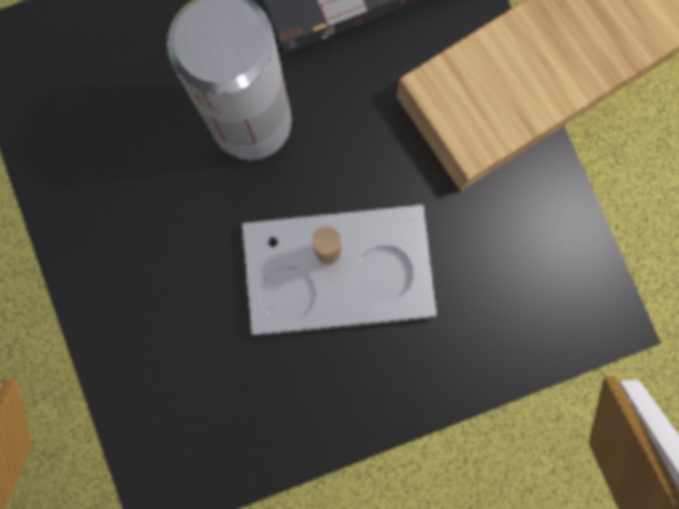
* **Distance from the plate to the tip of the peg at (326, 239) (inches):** 1.9in
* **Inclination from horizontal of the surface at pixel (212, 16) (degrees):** 0 deg
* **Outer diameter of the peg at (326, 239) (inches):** 0.6in
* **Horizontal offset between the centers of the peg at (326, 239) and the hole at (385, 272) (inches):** 1.5in
